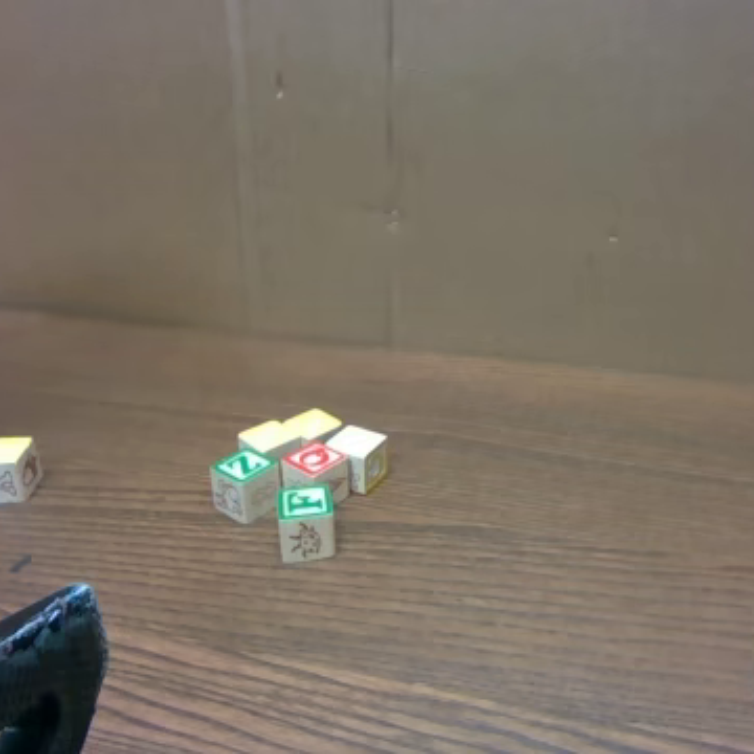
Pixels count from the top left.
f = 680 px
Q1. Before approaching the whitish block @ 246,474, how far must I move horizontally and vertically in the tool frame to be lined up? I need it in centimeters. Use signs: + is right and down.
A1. [-11.0, 15.1]

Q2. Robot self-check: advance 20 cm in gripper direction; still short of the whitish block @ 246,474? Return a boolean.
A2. True

